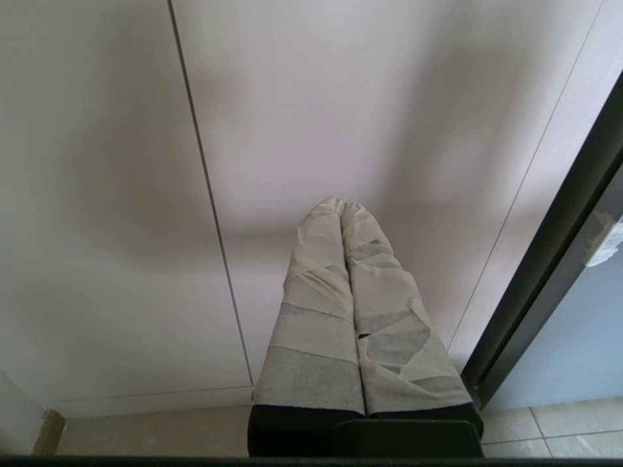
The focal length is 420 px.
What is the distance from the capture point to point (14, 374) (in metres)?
0.821

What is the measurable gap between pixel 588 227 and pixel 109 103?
699mm

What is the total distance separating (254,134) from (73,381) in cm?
70.7

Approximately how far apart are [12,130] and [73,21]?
0.516 ft

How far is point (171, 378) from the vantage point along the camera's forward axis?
0.941m

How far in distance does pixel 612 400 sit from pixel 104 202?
51.55 inches

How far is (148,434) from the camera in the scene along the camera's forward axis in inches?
41.17

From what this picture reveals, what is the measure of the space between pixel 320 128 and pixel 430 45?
15.6 cm

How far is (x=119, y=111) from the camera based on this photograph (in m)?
0.483

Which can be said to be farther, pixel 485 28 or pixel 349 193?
pixel 349 193

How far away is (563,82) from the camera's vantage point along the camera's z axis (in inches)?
21.25

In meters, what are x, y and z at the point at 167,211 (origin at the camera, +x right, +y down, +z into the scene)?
(-0.207, -0.032, 0.596)

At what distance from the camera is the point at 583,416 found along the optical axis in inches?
43.80

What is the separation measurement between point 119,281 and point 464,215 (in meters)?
0.569

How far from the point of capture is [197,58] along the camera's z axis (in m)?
0.456

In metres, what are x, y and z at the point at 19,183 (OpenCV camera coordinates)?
(-0.372, -0.063, 0.528)

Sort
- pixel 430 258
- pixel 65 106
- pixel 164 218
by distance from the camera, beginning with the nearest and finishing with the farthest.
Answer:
pixel 65 106 < pixel 164 218 < pixel 430 258

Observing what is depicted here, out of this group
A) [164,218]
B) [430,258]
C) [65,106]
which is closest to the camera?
[65,106]

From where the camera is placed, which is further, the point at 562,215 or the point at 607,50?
the point at 562,215

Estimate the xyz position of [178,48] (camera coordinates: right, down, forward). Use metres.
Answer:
(-0.143, -0.196, 0.446)

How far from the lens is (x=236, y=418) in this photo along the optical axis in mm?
1065

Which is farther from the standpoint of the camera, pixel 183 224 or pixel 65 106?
pixel 183 224

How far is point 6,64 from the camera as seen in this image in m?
0.428
